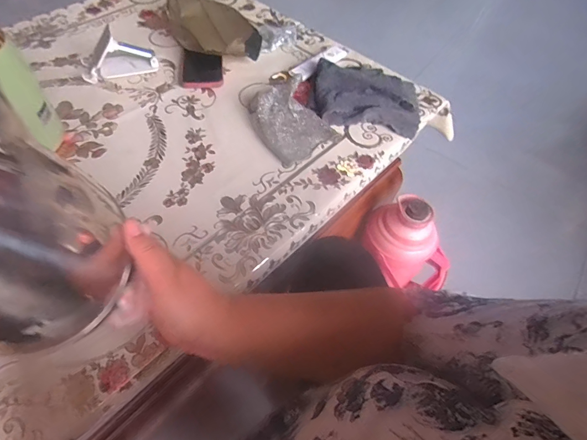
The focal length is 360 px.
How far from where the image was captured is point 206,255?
0.464 metres

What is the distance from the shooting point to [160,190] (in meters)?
0.513

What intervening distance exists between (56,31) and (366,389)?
901mm

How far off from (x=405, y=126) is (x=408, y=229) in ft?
0.695

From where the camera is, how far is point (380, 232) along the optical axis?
776 millimetres

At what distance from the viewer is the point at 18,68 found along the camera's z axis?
1.484 ft

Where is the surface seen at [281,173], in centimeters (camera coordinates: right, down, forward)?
(-2.1, -7.4, 56.5)

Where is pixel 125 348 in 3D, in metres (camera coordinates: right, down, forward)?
(-0.189, 0.145, 0.384)

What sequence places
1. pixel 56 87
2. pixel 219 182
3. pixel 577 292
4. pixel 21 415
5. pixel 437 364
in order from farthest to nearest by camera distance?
pixel 577 292 → pixel 56 87 → pixel 219 182 → pixel 21 415 → pixel 437 364

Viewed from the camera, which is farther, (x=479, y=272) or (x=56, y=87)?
(x=479, y=272)

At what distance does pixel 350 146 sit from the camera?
619 millimetres

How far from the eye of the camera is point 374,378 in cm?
27.5

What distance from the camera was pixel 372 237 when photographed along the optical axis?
0.785 m

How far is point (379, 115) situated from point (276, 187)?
0.250m

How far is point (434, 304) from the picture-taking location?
1.129 ft

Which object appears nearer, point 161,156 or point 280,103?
point 161,156

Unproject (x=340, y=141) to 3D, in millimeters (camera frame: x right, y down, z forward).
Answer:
(78, -133, 614)

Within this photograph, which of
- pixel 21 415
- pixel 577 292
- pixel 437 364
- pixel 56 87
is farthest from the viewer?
pixel 577 292

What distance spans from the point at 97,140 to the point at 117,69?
0.603 feet

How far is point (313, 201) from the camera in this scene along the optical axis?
21.31 inches

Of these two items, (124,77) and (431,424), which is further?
(124,77)

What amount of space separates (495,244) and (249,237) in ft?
4.218

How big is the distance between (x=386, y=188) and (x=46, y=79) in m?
0.745
